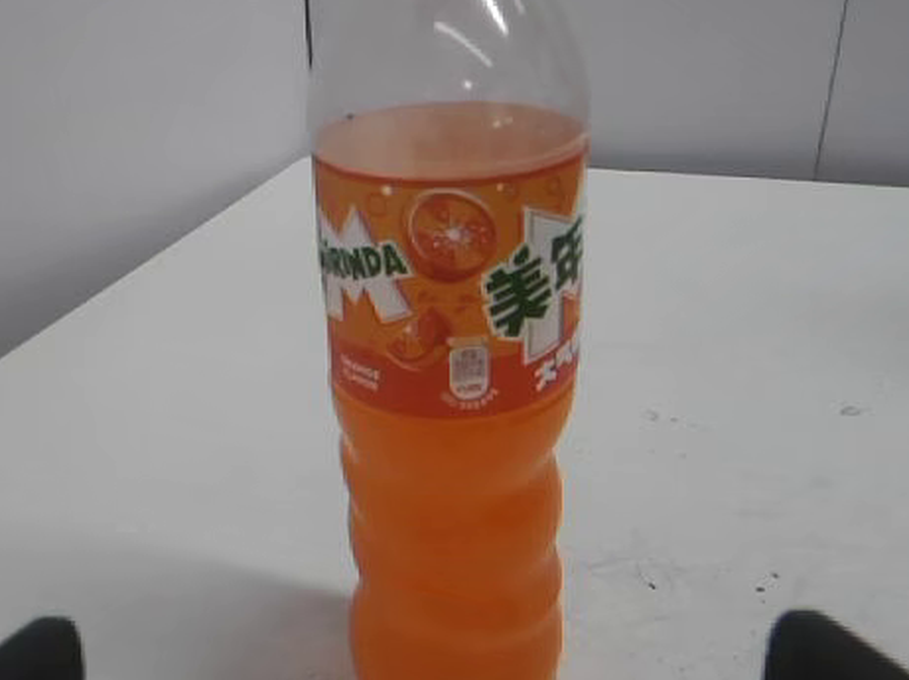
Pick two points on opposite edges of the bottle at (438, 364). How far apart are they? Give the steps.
Actual size ≈ 5.6 cm
Opposite edges: (330, 364), (578, 364)
Apparent size = 578 − 330 = 248 px
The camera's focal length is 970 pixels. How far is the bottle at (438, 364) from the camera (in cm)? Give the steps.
Depth = focal length × actual size ÷ apparent size = 970 × 5.6 ÷ 248 = 21.9 cm
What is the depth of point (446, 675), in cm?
24.7
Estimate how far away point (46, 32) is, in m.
0.523
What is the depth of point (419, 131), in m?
0.184
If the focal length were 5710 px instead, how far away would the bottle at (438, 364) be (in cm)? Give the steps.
Depth = focal length × actual size ÷ apparent size = 5710 × 5.6 ÷ 248 = 128.9 cm
